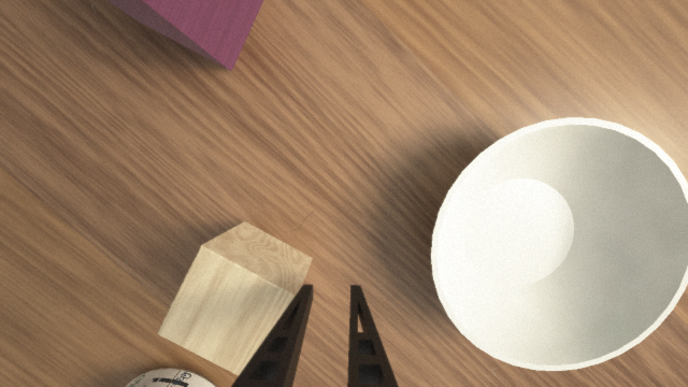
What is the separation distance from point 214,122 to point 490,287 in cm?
19.8

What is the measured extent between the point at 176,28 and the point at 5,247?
196mm

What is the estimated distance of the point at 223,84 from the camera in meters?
0.151

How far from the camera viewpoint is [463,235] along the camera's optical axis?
154mm

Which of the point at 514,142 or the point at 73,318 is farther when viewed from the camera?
the point at 73,318

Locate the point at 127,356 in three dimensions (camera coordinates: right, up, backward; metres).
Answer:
(-0.149, -0.112, -0.173)

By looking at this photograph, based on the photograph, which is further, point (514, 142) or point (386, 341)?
point (386, 341)

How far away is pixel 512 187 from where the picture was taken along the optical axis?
15.0 centimetres

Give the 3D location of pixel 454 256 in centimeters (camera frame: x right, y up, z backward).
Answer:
(6.5, -3.7, -14.9)

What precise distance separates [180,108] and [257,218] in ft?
0.268

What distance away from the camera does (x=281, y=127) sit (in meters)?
0.153

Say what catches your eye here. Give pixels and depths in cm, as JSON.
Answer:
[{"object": "bowl", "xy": [562, 244], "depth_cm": 15.4}, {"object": "cube", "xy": [234, 296], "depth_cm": 11.4}]

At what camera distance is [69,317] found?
0.559 feet

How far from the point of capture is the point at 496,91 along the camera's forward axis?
0.148 m

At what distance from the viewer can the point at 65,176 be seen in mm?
159

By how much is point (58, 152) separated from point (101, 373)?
15.2cm

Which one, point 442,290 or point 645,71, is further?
point 645,71

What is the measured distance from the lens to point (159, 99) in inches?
6.01
